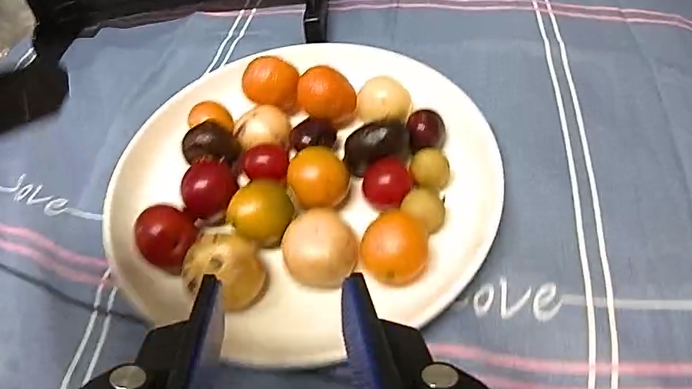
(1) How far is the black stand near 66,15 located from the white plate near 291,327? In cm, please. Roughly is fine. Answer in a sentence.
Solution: Measured point to point, the black stand near 66,15 and the white plate near 291,327 are 49 cm apart.
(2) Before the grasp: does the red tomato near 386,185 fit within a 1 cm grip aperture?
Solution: No
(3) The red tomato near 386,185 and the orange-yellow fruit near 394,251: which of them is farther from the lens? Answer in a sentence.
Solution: Depth comparison of the red tomato near 386,185 and the orange-yellow fruit near 394,251: the farther is the red tomato.
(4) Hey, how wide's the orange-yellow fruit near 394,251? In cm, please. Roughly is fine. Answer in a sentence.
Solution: The true width of the orange-yellow fruit near 394,251 is 4 cm.
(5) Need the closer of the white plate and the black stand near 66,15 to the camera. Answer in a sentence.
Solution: Comparing the white plate with the black stand near 66,15, the nearer to the camera is the white plate.
